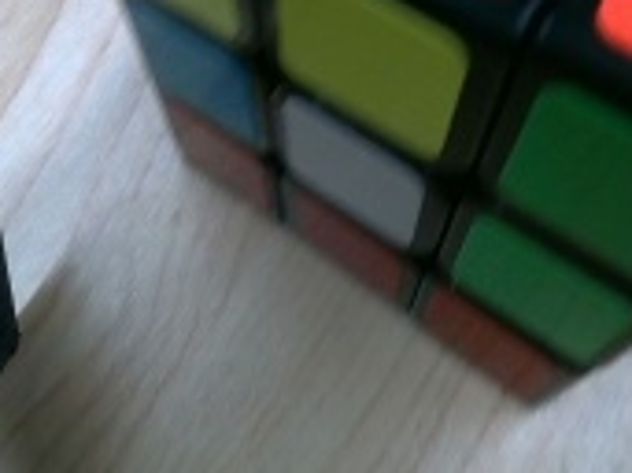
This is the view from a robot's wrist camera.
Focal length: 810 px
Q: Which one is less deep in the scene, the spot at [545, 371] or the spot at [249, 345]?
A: The spot at [545, 371].
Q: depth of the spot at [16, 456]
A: 92 mm.
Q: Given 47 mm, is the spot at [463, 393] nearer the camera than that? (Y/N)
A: N.
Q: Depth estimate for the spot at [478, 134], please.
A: 50 mm.
